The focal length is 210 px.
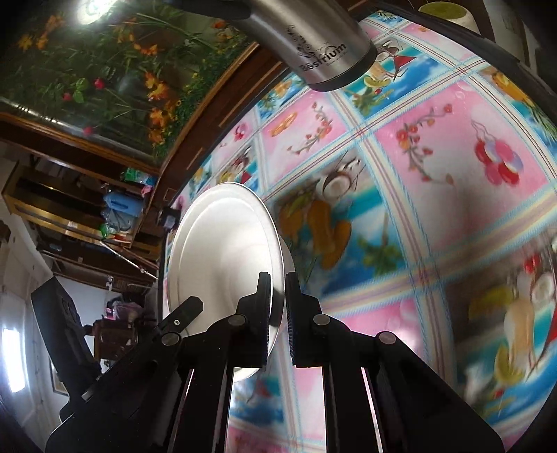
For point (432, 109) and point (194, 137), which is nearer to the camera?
point (432, 109)

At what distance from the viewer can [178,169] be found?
1305 mm

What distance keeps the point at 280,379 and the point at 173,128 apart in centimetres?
131.0

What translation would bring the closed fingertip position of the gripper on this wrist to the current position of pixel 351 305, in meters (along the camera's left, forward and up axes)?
(-0.059, 0.026, -0.025)

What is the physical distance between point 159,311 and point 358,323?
56.1 cm

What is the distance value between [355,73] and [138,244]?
2.335 meters

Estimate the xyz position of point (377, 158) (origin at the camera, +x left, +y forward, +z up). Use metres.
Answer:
(-0.092, 0.171, 0.062)

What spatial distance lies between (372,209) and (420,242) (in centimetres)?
5.0

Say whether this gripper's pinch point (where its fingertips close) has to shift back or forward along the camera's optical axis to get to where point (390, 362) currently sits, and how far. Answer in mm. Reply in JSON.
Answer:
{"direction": "back", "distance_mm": 77}

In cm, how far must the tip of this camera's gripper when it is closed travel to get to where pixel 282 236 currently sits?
10.9

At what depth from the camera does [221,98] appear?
93.2 centimetres

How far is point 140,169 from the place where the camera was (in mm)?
1214

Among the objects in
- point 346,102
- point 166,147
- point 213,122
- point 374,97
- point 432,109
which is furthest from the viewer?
point 166,147

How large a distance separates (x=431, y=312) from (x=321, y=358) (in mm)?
100

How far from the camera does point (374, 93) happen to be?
186 millimetres

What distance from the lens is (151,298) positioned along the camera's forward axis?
129.47 inches

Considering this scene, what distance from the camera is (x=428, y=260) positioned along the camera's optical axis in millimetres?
120

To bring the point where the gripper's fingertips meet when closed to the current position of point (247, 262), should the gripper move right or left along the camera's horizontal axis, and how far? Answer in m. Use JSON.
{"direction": "left", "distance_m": 0.026}

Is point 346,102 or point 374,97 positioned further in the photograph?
point 346,102

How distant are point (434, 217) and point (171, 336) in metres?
0.171

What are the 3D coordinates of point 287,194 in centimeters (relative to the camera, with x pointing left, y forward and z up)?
(-1.4, 24.6, 3.8)

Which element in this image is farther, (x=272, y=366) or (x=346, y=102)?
(x=346, y=102)

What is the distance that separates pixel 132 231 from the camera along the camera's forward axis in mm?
1648

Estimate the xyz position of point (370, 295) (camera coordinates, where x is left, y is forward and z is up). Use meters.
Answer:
(-0.072, 0.146, -0.051)

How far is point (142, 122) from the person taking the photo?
1007mm

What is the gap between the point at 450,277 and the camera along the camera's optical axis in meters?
0.105

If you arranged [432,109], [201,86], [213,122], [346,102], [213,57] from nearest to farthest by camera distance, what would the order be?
1. [432,109]
2. [346,102]
3. [213,57]
4. [201,86]
5. [213,122]
